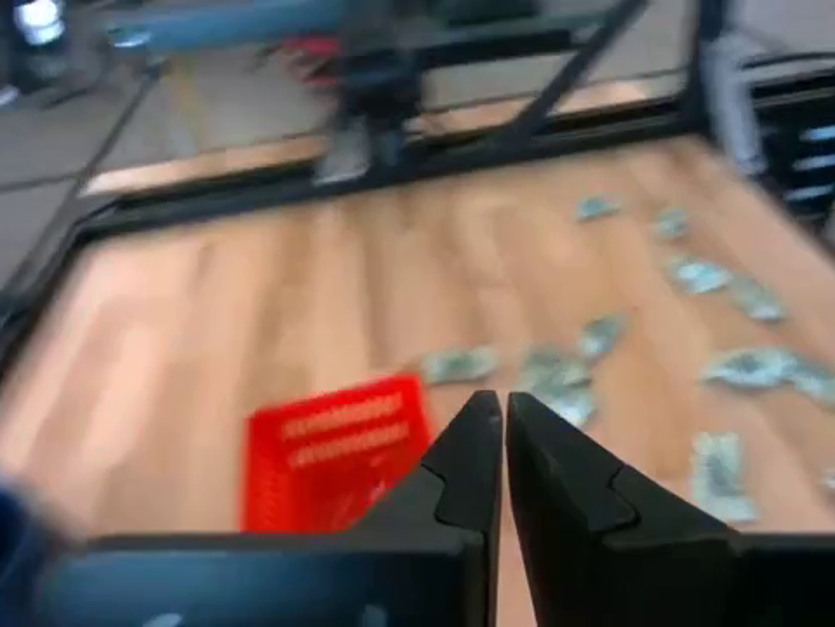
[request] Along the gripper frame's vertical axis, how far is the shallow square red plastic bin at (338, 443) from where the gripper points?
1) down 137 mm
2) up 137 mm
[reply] 1) down 137 mm
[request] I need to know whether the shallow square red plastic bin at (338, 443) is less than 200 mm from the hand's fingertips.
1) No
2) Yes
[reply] 1) No
